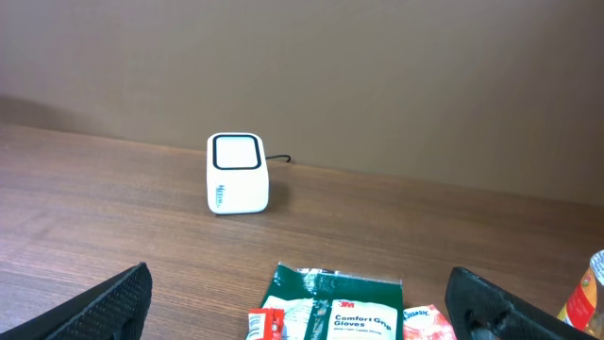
The distance separating the white scanner from the fingertips is 36.2 centimeters.
The distance separating the thin pale green packet near [341, 306] from the fingertips is 21.9 centimeters.
The distance separating the red packet near [265, 316] from the fingertips is 21.0 centimeters.
